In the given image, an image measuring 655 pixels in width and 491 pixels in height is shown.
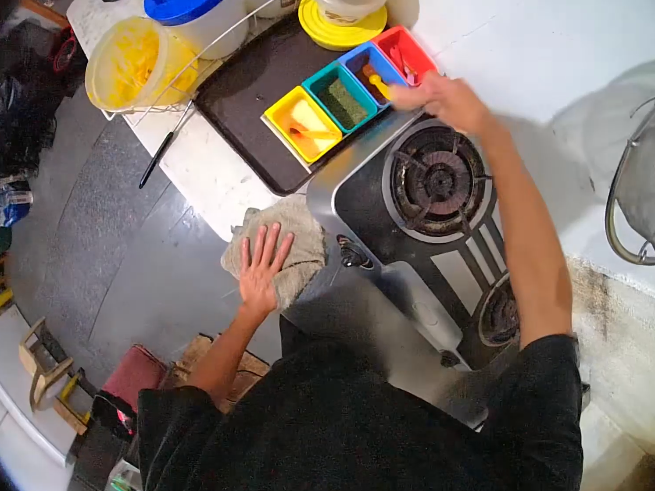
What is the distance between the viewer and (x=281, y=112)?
44.7cm

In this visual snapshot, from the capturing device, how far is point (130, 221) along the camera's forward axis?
121.9 centimetres

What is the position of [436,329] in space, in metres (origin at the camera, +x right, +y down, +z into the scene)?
(0.241, 0.190, 0.545)

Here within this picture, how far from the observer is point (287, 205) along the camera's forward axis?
0.50 meters

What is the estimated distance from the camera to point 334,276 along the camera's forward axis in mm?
550

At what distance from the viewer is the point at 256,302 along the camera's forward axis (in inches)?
19.60

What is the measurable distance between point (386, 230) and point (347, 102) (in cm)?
27.3

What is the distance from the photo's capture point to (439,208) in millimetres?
454

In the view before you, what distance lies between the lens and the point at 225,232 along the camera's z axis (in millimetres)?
558

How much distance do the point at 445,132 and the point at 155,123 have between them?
1.964 ft

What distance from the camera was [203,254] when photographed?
128.4 centimetres

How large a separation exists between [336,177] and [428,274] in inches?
10.05

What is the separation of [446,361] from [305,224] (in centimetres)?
49.8

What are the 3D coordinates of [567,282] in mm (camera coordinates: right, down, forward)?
(266, 43, 209)

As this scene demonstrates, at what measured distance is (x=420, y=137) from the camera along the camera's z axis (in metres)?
0.41

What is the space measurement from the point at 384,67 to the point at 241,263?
483 millimetres

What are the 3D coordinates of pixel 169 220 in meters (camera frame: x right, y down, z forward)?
(-0.824, -0.127, 1.222)
